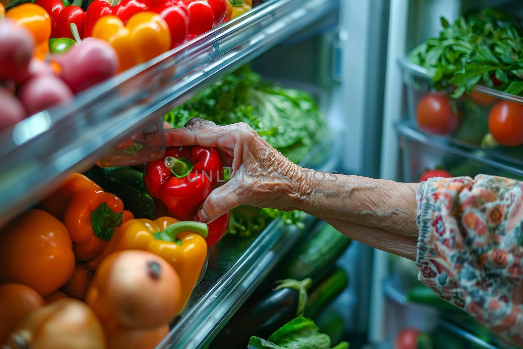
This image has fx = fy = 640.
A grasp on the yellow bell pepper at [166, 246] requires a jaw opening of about 7.6 centimetres.
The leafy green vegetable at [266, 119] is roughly 20.9 centimetres across.
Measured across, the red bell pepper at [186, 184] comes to 9.0 centimetres.
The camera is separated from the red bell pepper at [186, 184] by 54.7 centimetres.
